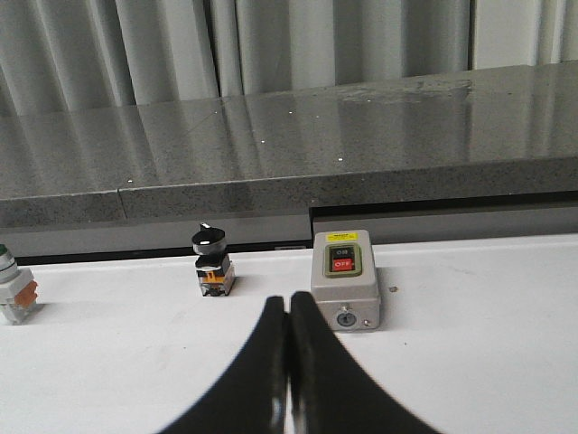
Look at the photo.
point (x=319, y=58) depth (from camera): 1059 mm
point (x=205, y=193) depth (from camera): 515 mm
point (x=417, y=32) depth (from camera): 1019 mm
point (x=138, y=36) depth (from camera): 1066 mm
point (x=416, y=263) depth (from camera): 477 mm
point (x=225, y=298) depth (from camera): 462 mm
